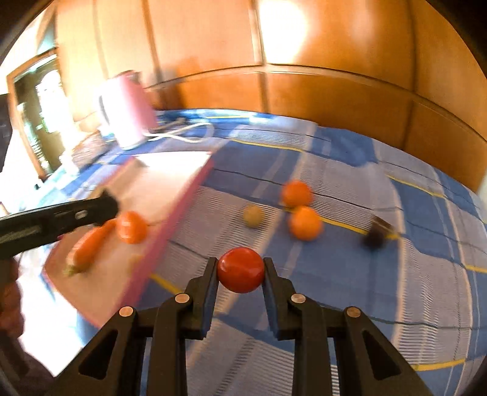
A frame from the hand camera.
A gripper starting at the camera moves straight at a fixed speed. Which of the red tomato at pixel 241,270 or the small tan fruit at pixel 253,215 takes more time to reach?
The small tan fruit.

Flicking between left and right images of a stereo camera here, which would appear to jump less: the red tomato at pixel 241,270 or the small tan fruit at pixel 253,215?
The small tan fruit.

